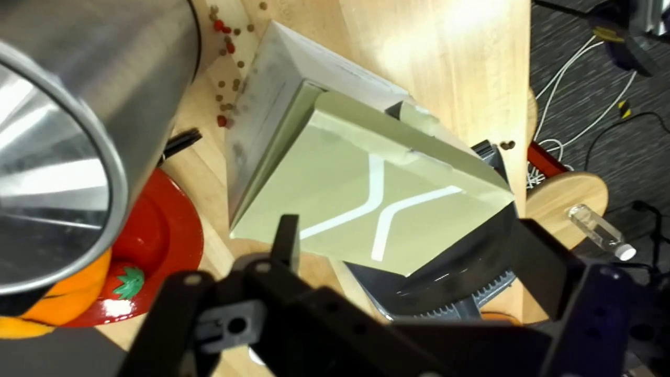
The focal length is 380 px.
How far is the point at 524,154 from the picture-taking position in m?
0.479

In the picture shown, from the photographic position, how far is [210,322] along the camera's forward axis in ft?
0.344

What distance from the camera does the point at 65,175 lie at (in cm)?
14.2

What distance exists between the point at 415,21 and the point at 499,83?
0.123 metres

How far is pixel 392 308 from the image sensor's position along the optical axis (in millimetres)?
531

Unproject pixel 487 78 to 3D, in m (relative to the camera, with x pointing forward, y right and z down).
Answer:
(0.407, 0.161, -0.117)

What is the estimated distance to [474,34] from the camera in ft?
1.233

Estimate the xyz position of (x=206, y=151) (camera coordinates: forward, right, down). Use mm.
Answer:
(382, -128, -37)

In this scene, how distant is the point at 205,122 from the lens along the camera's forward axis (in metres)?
0.364

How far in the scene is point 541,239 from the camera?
0.137m

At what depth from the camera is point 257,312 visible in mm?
110

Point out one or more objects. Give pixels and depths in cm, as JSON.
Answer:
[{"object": "red plate", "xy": [183, 220], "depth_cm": 39.7}, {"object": "pale green lid", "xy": [345, 172], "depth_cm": 22.5}]

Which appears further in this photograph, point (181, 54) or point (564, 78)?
point (564, 78)

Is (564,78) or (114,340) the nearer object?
(114,340)

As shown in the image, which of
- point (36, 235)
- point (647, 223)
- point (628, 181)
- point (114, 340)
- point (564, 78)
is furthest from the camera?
point (647, 223)

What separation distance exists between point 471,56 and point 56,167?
36.7 centimetres

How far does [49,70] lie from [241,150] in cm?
15.8

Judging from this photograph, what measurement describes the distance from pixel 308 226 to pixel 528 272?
0.468ft
